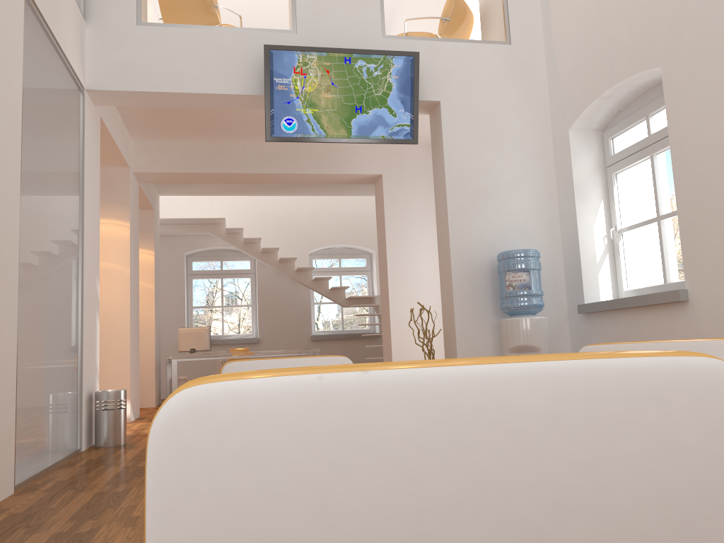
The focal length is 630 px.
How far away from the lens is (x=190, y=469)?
2.73 feet

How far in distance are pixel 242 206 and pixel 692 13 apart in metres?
8.89

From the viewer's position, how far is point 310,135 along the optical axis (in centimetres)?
557

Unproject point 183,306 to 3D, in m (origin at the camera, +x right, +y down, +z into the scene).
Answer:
(-3.25, 0.64, 11.42)

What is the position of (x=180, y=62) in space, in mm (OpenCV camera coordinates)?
(-1592, -1834, 5504)

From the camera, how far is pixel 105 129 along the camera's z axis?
624cm

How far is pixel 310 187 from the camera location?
10350mm

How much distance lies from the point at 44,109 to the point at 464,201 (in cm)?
352

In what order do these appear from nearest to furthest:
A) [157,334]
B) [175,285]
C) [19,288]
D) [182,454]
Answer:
[182,454] → [19,288] → [157,334] → [175,285]

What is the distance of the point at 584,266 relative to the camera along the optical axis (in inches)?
223

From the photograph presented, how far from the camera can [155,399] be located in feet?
30.5

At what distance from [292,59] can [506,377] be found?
16.5 feet

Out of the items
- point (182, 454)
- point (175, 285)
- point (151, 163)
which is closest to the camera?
point (182, 454)

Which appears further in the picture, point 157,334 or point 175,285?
point 175,285

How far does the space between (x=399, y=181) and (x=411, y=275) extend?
1269 millimetres

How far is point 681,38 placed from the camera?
14.2 ft

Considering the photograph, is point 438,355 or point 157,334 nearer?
point 438,355

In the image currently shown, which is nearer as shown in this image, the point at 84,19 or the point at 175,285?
the point at 84,19

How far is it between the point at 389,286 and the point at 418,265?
1.60ft

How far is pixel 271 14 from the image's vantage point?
5746 millimetres

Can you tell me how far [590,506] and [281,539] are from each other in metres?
0.44

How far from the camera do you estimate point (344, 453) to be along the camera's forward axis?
0.86m

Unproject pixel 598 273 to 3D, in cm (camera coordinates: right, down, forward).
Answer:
(214, 2, 568)
